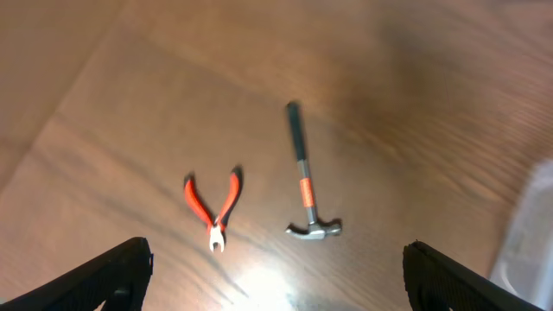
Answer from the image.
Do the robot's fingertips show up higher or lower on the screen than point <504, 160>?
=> lower
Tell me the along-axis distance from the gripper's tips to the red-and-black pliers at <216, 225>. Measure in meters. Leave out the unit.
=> 0.224
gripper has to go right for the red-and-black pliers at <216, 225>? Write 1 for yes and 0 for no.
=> 0
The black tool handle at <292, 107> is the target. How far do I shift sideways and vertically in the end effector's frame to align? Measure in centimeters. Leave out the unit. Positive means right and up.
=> [+1.9, -3.9]
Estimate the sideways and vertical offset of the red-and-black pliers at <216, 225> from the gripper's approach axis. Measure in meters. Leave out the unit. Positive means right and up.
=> [-0.082, -0.174]
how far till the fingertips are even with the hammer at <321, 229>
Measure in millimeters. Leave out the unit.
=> 202
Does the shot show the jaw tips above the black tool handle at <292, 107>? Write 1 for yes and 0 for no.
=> 0
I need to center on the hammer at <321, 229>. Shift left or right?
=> right
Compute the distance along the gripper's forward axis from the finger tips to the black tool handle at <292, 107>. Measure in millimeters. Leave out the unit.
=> 308
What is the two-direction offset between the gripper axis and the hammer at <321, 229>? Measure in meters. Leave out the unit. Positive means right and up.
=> [+0.054, -0.163]
